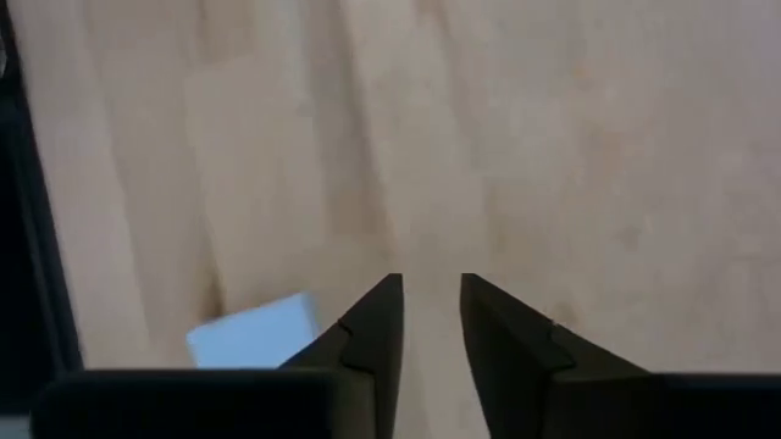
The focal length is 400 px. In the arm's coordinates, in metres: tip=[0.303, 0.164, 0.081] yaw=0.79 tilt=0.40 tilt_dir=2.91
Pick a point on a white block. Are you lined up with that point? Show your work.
White block: pixel (250, 334)
Where the gripper would land: (452, 259)
Gap right in the image ≈ -0.091 m
Gap up in the image ≈ -0.036 m
Image right, in the arm's axes = (cos(yaw), sin(yaw)) = (cos(0.79), sin(0.79)) = (0.704, 0.710)
Image up, in the arm's axes = (-sin(yaw), cos(yaw)) = (-0.710, 0.704)
Move = gap right × image right + gap up × image up = -0.091 × (0.704, 0.710) + (-0.036) × (-0.710, 0.704) = (-0.039, -0.090) m
Goal = tip + move = (0.303, 0.164) + (-0.039, -0.090) = (0.264, 0.074) m
Distance to move = √((-0.039)² + (-0.090)²) = 0.098 m
Lined up (within 0.02 m)? 0.098 ≥ 0.02, so no
